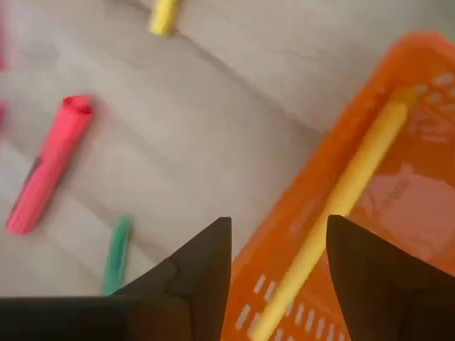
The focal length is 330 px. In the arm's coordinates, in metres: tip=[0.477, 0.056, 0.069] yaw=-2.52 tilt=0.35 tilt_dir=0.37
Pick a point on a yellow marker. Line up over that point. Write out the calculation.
Yellow marker: at (345, 201)
Going straight down, the gripper lands at: (292, 211)
Error right in the image ~ 0.018 m
Error up in the image ~ -0.003 m
Image right, in the arm's axes = (cos(yaw), sin(yaw)) = (cos(-2.52), sin(-2.52)) = (-0.813, -0.582)
Image up, in the arm's axes = (-sin(yaw), cos(yaw)) = (0.582, -0.813)
Move = error right * image right + error up * image up = 0.018 * (-0.813, -0.582) + (-0.003) * (0.582, -0.813) = (-0.016, -0.008) m
Goal = tip + move = (0.477, 0.056) + (-0.016, -0.008) = (0.461, 0.048) m
Length of the move = sqrt((-0.016)**2 + (-0.008)**2) = 0.018 m
Lined up before moving (within 0.02 m)? 0.018 < 0.02, so yes
